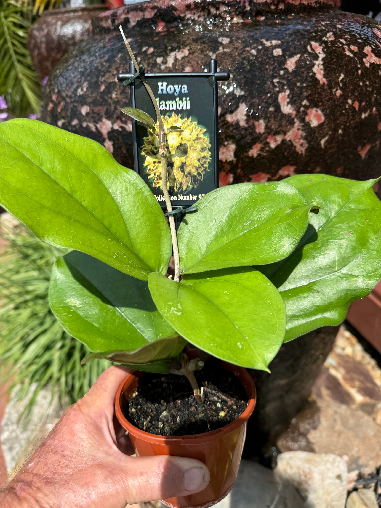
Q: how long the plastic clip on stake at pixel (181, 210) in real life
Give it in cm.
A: 2.4 cm
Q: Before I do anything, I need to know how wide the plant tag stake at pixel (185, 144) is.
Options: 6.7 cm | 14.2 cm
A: 6.7 cm
